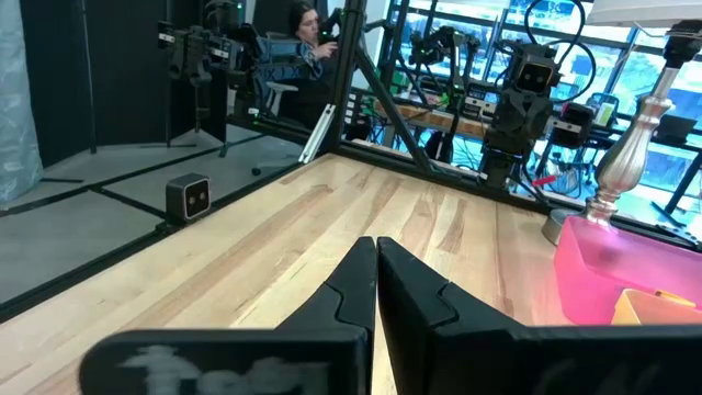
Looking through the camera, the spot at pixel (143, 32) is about 268.2 cm away.
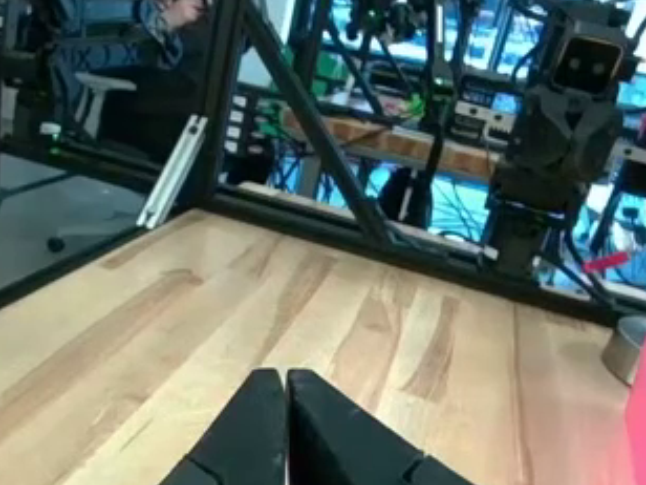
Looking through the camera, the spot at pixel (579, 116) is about 58.4 cm away.
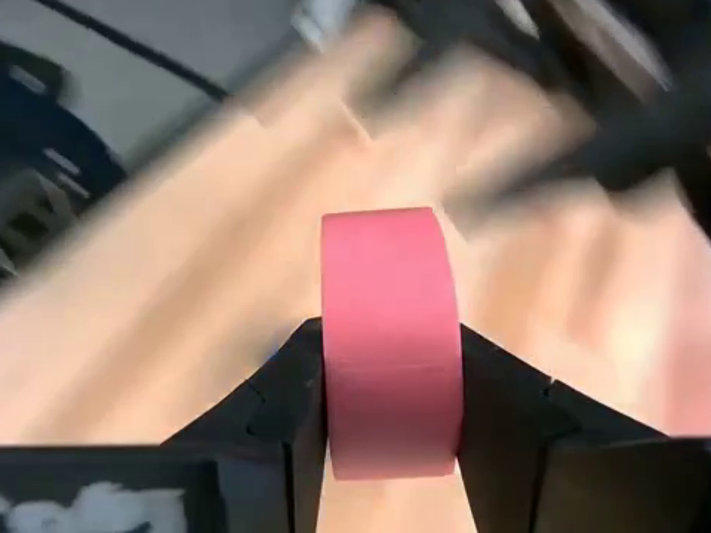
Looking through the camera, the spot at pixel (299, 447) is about 6.8 cm away.
